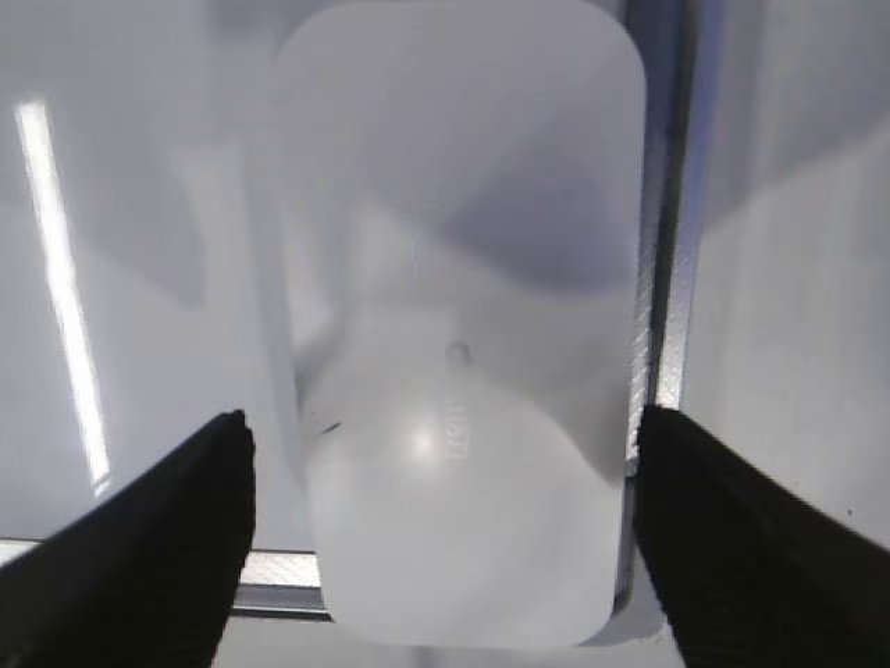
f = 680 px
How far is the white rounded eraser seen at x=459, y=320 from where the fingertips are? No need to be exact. 1 in.
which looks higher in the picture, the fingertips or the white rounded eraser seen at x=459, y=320 The white rounded eraser seen at x=459, y=320.
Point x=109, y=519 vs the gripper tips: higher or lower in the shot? Lower.
